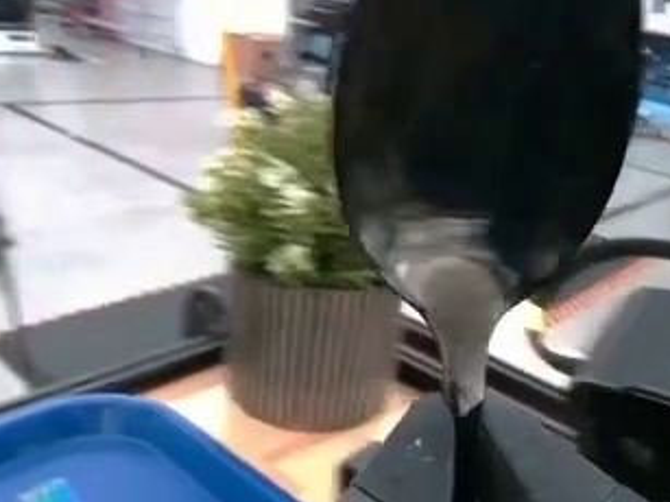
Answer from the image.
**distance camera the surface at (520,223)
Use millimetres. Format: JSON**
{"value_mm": 100}

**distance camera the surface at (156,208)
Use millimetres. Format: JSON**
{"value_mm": 3417}

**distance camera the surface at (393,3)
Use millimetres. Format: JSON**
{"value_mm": 93}

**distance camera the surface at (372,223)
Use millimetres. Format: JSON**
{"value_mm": 101}

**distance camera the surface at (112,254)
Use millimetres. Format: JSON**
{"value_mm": 2864}

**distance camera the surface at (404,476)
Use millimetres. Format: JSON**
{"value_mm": 74}

